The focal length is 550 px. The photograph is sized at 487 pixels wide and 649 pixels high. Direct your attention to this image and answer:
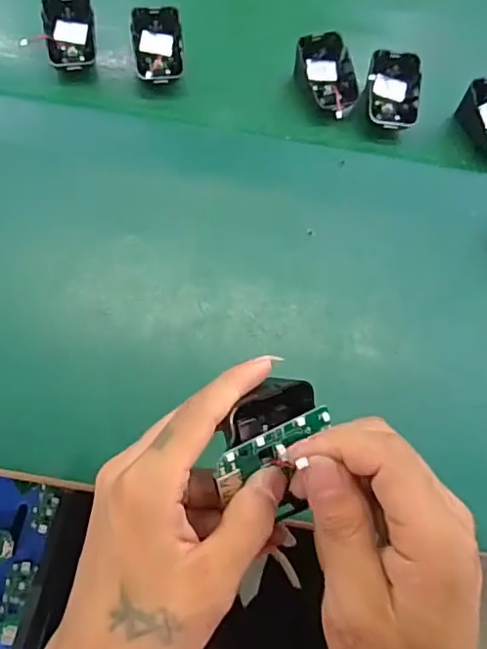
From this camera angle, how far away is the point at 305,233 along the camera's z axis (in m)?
0.44

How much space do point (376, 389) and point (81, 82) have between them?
362 millimetres

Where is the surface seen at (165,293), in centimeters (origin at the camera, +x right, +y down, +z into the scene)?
(-5.8, -2.4, 40.4)

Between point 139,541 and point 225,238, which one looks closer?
point 139,541

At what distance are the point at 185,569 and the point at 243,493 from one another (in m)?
0.04

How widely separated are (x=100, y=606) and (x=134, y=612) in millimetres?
15

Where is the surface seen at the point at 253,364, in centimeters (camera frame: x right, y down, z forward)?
(0.4, 1.7, 26.1)

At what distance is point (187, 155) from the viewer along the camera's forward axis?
0.45 m

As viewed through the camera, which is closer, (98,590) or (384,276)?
(98,590)

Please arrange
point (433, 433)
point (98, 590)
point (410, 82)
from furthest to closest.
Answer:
point (410, 82) > point (433, 433) > point (98, 590)

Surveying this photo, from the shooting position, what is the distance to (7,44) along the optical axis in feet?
1.55

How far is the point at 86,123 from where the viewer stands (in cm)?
45.3

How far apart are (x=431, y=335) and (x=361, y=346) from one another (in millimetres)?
52

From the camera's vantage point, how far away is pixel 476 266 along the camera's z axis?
17.45 inches

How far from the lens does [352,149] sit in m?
0.47

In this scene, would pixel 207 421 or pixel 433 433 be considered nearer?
pixel 207 421

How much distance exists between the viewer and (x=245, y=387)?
25.4 cm

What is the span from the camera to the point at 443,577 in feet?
0.71

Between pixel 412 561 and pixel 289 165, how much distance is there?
0.33 meters

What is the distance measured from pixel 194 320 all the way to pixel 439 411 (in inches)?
7.25

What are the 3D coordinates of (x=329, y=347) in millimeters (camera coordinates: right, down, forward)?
(60, 15, 410)

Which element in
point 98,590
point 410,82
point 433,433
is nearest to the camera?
point 98,590

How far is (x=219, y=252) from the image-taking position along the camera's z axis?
424mm
